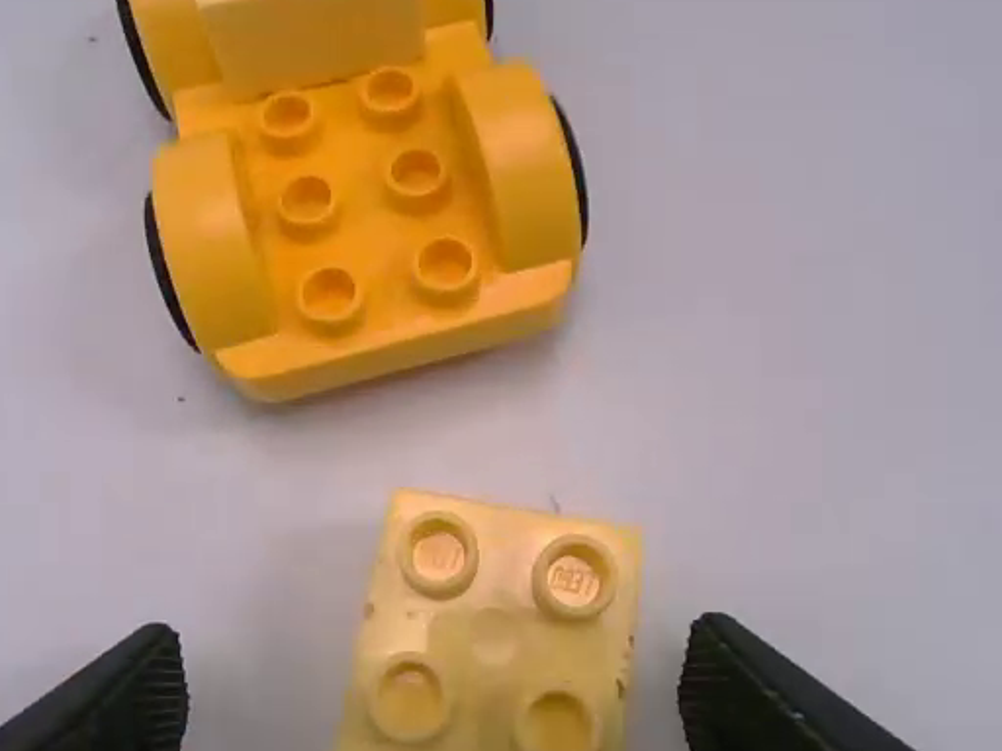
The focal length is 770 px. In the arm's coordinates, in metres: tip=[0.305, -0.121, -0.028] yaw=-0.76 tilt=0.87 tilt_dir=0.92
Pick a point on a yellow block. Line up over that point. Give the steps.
Yellow block: pixel (498, 642)
Going straight down, the gripper lands at: (435, 661)
Gap right in the image ~ 0.008 m
Gap up in the image ~ 0.002 m
Image right, in the arm's axes = (cos(yaw), sin(yaw)) = (cos(-0.76), sin(-0.76)) = (0.725, -0.689)
Image up, in the arm's axes = (-sin(yaw), cos(yaw)) = (0.689, 0.725)
Move = gap right * image right + gap up * image up = 0.008 * (0.725, -0.689) + 0.002 * (0.689, 0.725) = (0.007, -0.004) m
Goal = tip + move = (0.305, -0.121) + (0.007, -0.004) = (0.312, -0.125) m
Length of the move = sqrt(0.007**2 + (-0.004)**2) = 0.008 m
Lined up to begin with (within 0.02 m)? 0.008 < 0.02, so yes
